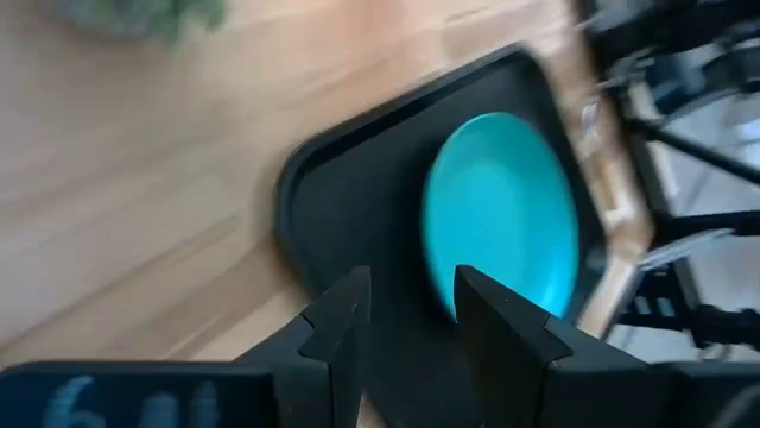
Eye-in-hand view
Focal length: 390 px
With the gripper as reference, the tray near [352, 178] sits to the left.
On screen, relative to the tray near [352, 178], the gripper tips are lower.
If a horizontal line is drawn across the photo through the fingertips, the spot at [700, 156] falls above it.
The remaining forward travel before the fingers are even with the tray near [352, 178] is 23.1 centimeters.
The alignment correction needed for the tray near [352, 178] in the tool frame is 3.7 centimeters to the left and 2.8 centimeters down.
